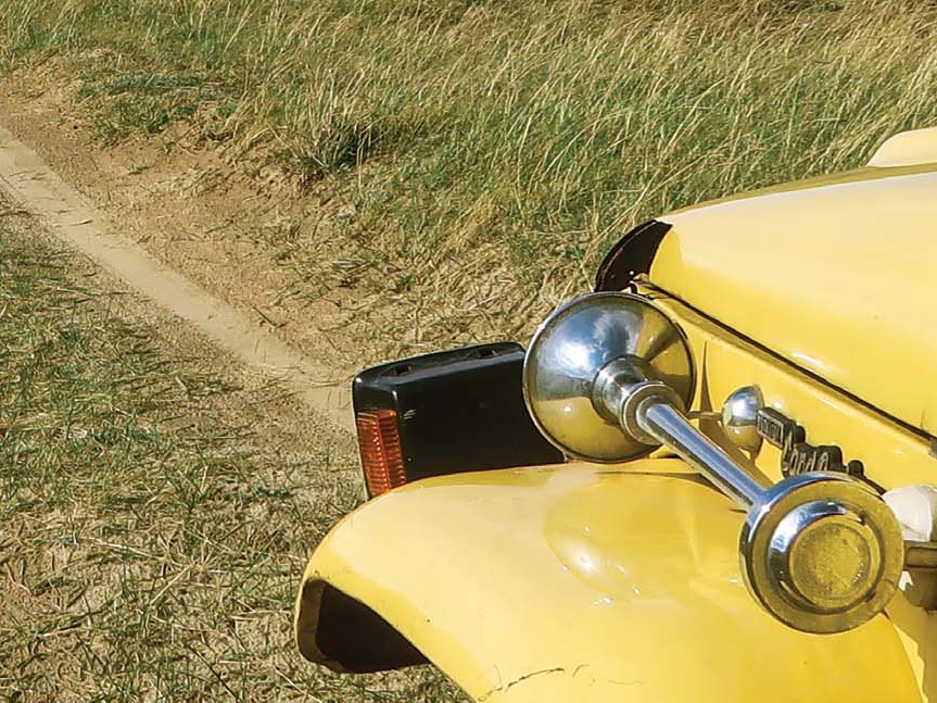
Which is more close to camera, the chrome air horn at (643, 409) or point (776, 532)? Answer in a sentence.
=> Between point (776, 532) and the chrome air horn at (643, 409), the nearer to the camera turns out to be point (776, 532).
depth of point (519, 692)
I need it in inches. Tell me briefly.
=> The z-distance from the camera to point (519, 692) is 61.3in.
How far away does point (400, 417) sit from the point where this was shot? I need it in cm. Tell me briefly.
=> Point (400, 417) has a depth from the camera of 205.4cm.
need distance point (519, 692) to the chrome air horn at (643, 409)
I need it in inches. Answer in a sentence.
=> distance from point (519, 692) to the chrome air horn at (643, 409) is roughly 10.4in
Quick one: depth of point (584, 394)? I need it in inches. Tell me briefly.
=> From the viewpoint of this photo, point (584, 394) is 73.6in away.
